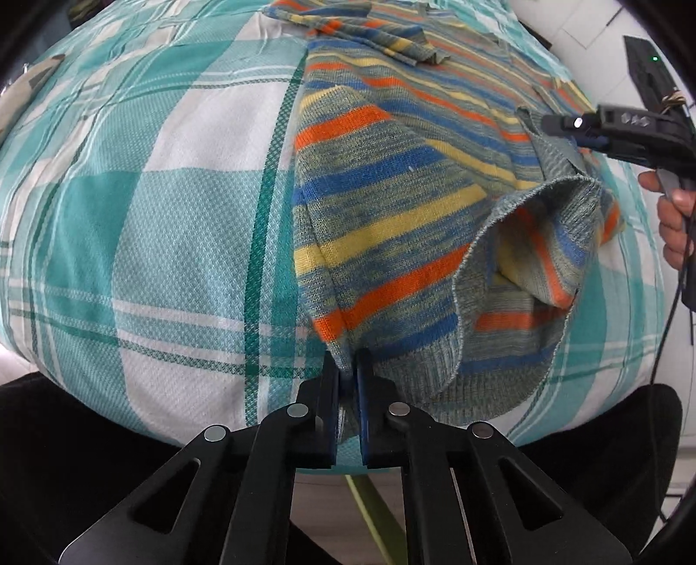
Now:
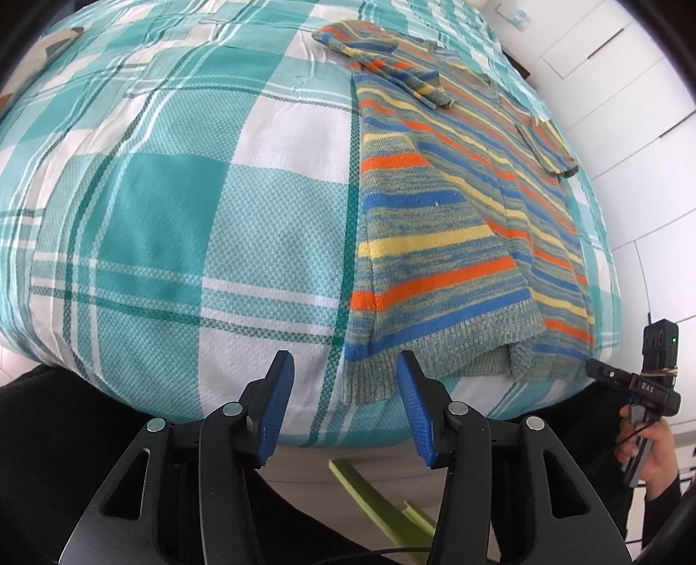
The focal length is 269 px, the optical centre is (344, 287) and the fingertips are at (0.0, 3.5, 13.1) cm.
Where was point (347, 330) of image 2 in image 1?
[261, 356]
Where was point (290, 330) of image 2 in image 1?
[194, 355]
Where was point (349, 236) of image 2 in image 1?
[258, 237]
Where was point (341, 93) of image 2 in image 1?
[285, 64]
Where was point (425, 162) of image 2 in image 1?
[384, 116]
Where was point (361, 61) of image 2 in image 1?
[315, 27]
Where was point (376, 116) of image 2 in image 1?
[321, 77]
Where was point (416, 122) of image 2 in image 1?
[382, 78]
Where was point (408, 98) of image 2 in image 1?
[376, 56]
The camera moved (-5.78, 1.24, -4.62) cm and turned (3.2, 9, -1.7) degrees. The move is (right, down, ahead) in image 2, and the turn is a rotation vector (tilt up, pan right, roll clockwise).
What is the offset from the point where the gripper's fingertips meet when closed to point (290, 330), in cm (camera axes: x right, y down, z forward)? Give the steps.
In image 1: (194, 355)
Lens distortion: too large to triangulate
Depth ≈ 13.9 cm
Right of the camera = (x − centre x) × depth ÷ focal length = (290 − 344) × 13.9 ÷ 269 = -2.8 cm
Down from the camera = (y − centre y) × depth ÷ focal length = (330 − 287) × 13.9 ÷ 269 = 2.2 cm
From the fingertips = (right, down, depth) − fingertips = (-2.8, 2.2, 13.9) − (0.0, 3.5, 13.1) = (-2.8, -1.3, 0.8) cm
Would the fingertips close on that exact spot? maybe
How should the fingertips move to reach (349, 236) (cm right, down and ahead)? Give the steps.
In image 1: (258, 237)
Lens distortion: small
Without the rotation = (258, 237) rotated by (-3.2, -9, 1.7) degrees = (211, 246)
Parallax in x = 211 − 349 = -138 px
Pixels from centre = 211 − 344 = -133 px
Depth = (focal length × move right − pixels from centre × move ahead) ÷ parallax = (269 × (-5.78) − (-133) × (-4.62)) ÷ (-138) = (-1554.82 − 614.46) ÷ (-138) = -2169.28 ÷ (-138) = 15.7 cm
Right of the camera = (x − centre x) × depth ÷ focal length = (349 − 344) × 15.7 ÷ 269 = 0.3 cm
Down from the camera = (y − centre y) × depth ÷ focal length = (236 − 287) × 15.7 ÷ 269 = -3.0 cm
From the fingertips = (right, down, depth) − fingertips = (0.3, -3.0, 15.7) − (0.0, 3.5, 13.1) = (0.3, -6.5, 2.6) cm
Would the fingertips close on that exact spot? no
